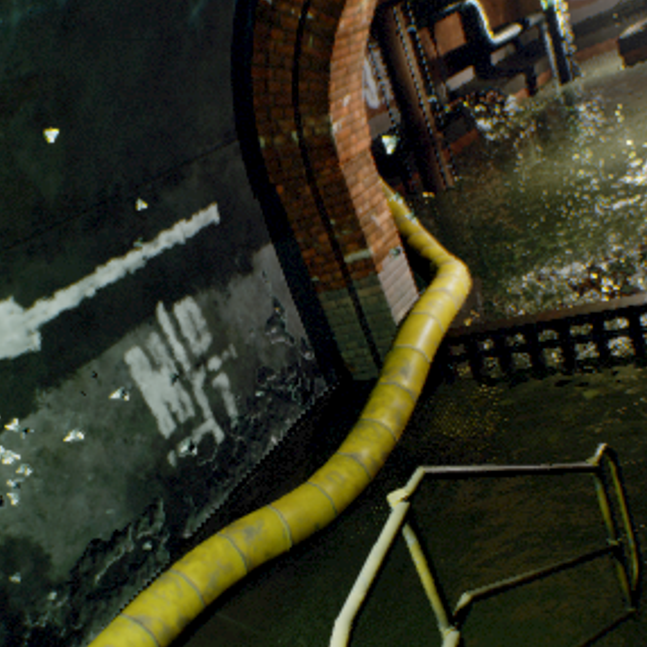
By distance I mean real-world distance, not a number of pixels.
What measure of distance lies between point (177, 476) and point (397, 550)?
181 cm

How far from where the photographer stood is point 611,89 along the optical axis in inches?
1803

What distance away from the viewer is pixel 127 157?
18.1 feet

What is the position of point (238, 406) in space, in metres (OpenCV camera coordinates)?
(-0.76, 0.76, 6.31)

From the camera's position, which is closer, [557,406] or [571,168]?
[557,406]

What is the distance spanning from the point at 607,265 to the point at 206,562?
23020 millimetres

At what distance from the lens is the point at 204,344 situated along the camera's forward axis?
6.08 m

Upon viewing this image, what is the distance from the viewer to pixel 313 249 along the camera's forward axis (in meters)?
7.31

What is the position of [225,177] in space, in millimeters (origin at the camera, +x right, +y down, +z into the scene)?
(-884, -1214, 6586)

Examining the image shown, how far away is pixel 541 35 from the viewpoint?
43.3 metres

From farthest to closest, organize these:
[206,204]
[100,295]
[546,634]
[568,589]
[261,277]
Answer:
1. [261,277]
2. [206,204]
3. [100,295]
4. [568,589]
5. [546,634]

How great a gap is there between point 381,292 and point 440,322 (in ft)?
2.11

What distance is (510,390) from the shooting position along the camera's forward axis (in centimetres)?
740

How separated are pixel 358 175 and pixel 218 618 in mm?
4329

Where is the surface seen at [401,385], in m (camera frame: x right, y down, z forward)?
(0.69, 0.61, 6.61)

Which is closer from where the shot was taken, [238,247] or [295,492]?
[295,492]

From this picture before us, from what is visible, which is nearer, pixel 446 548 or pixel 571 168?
pixel 446 548

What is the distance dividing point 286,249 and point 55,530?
368cm

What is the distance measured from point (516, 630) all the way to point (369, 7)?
5.30 meters

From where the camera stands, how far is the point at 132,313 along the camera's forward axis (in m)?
5.46

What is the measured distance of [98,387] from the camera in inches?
200

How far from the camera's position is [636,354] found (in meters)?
6.69

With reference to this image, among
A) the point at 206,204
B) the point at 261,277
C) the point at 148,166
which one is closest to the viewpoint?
the point at 148,166
